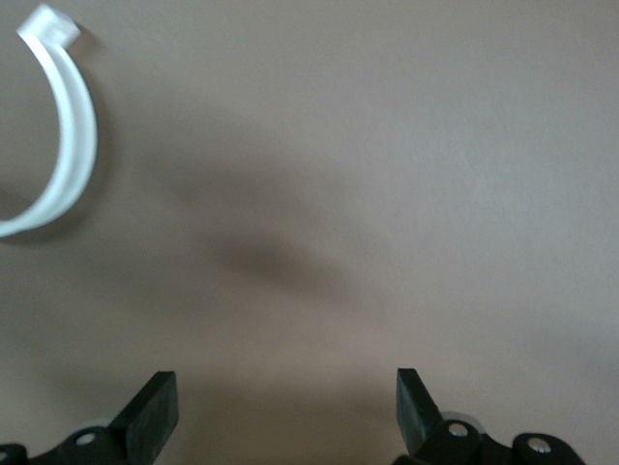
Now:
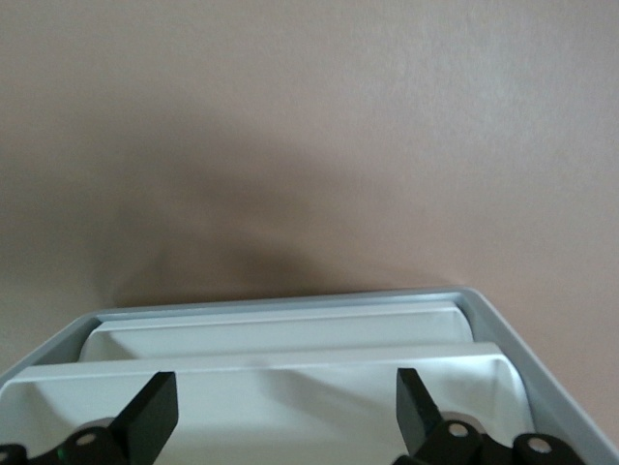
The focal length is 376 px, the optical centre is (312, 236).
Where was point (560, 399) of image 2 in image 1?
out of view
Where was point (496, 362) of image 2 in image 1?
out of view
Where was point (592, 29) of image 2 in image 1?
[554, 382]
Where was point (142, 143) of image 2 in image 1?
[209, 423]
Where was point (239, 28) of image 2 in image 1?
[296, 358]
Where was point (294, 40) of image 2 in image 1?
[337, 369]
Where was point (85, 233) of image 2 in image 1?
out of view
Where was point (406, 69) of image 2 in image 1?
hidden
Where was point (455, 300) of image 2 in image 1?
out of view
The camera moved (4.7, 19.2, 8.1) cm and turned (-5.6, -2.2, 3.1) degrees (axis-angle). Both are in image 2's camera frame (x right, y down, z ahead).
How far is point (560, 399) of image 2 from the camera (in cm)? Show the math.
Match in image 1: out of view, so can't triangulate
Depth ~ 15.3 cm
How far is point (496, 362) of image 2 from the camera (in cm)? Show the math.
Match in image 1: out of view, so can't triangulate
Depth ~ 17.4 cm
